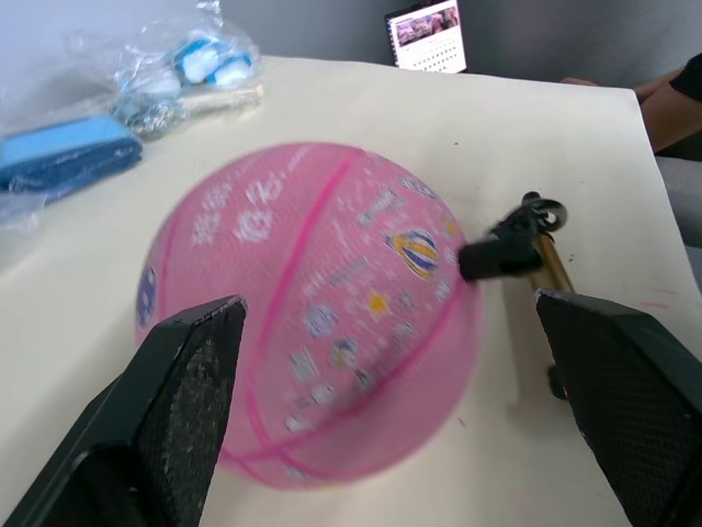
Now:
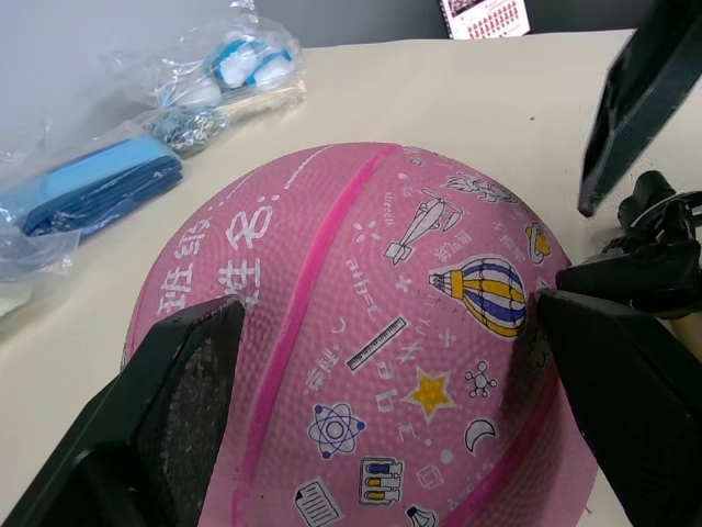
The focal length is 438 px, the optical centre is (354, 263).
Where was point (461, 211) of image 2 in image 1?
[403, 200]
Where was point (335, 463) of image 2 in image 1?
[317, 341]
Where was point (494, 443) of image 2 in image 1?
[411, 337]
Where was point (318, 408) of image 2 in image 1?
[310, 307]
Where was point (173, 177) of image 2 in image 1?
[133, 158]
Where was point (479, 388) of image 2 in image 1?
[406, 305]
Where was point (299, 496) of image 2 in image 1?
[296, 361]
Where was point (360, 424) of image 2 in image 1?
[335, 318]
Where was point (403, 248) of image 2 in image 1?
[367, 218]
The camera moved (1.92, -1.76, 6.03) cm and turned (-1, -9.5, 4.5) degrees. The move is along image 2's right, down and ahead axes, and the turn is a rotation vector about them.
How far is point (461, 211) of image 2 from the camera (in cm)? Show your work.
Match in image 1: (403, 200)
Lens distortion: small
With the camera's turn undone = (403, 200) rotated by (1, 9.5, -4.5) degrees = (473, 183)
Shift in y = 183 - 211 = -28 px
Pixels from centre = 183 - 263 = -80 px
Depth = (focal length * move down - pixels from centre * move ahead) / shift = (438 * (-1.76) - (-80) * 6.03) / (-28) = (-770.88 - (-482.4)) / (-28) = -288.48 / (-28) = 10.3 cm
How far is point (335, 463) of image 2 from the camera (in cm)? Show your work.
Match in image 1: (317, 341)
Lens distortion: small
With the camera's turn undone = (317, 341) rotated by (1, 9.5, -4.5) degrees = (396, 333)
Shift in y = 333 - 463 = -130 px
Pixels from centre = 333 - 263 = 70 px
Depth = (focal length * move down - pixels from centre * move ahead) / shift = (438 * (-1.76) - 70 * 6.03) / (-130) = (-770.88 - 422.1) / (-130) = -1192.98 / (-130) = 9.2 cm
